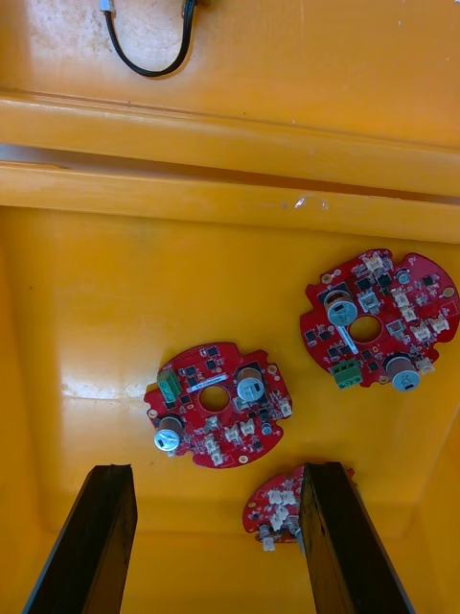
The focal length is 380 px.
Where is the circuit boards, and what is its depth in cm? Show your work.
Pixel: (216, 403)
Edges: (152, 422), (285, 389)
Size in the image = √((285 - 152)² + (422 - 389)²) = 137 px
Real size ≈ 9.2 cm
Depth = focal length · real size / size in the image = 380 · 9.2 / 137 = 25.5 cm
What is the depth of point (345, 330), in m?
0.23
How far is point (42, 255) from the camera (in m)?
0.21
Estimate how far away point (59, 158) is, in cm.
13.9
